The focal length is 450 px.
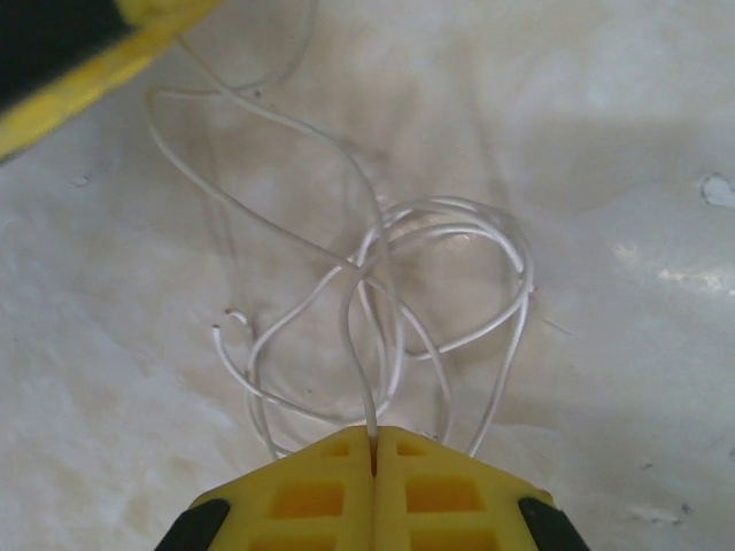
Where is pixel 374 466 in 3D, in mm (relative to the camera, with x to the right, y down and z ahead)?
(1, 31, 74)

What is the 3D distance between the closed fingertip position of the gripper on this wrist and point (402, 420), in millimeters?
27

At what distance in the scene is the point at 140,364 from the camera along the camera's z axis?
0.487ft

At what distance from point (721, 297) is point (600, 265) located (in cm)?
2.4

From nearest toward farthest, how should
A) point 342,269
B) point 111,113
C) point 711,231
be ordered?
point 711,231
point 342,269
point 111,113

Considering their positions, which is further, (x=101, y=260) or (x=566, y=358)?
(x=101, y=260)

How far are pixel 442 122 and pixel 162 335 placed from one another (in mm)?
107

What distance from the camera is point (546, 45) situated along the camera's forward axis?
0.10 m

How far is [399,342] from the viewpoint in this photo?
117 mm

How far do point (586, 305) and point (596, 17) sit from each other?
6.2cm

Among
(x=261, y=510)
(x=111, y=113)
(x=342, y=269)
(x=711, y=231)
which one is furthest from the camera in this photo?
(x=111, y=113)

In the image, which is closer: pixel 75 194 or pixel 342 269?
pixel 342 269

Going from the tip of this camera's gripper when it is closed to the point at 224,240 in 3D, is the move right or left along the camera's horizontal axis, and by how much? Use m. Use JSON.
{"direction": "left", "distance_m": 0.043}

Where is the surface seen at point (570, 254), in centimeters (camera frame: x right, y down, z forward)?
(4.6, -0.6, 10.2)

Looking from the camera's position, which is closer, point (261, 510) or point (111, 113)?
point (261, 510)

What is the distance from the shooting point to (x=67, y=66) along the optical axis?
66mm

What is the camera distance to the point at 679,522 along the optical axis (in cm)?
9.9

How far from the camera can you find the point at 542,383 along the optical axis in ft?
0.35

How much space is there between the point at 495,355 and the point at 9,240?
0.17 m

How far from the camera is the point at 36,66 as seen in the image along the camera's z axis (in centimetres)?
6.4

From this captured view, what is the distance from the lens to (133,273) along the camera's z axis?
146 millimetres

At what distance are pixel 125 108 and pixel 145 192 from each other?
2.7 cm

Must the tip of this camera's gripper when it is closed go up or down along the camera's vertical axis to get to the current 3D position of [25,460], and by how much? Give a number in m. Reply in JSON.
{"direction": "down", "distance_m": 0.035}

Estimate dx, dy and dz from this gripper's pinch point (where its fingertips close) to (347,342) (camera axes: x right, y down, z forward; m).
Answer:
(-0.006, -0.018, 0.029)

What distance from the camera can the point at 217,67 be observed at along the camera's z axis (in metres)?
0.13

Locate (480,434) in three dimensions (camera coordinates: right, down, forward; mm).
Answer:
(28, 38, 112)

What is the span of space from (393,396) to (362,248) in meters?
0.04
